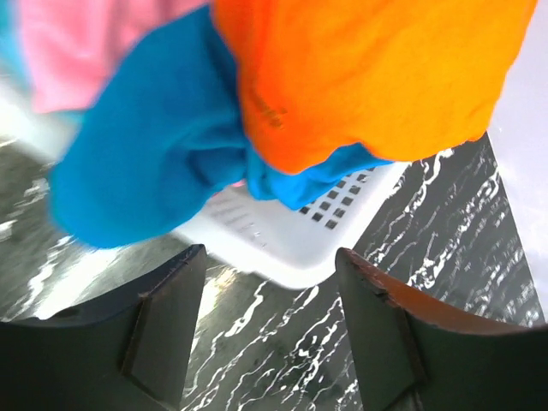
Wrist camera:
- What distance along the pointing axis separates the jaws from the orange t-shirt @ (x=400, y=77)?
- 57 mm
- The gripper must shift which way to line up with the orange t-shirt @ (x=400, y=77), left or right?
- right
